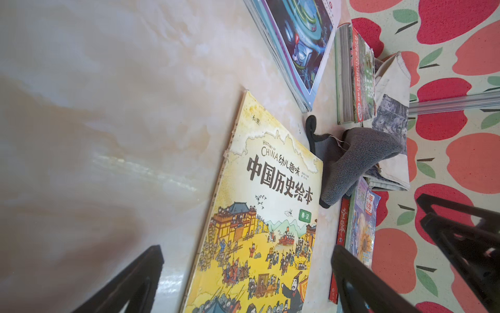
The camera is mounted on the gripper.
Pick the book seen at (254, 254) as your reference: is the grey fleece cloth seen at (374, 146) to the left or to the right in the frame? Right
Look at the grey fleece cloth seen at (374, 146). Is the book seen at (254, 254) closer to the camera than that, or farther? Closer
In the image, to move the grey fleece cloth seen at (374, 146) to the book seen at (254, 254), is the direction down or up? Down
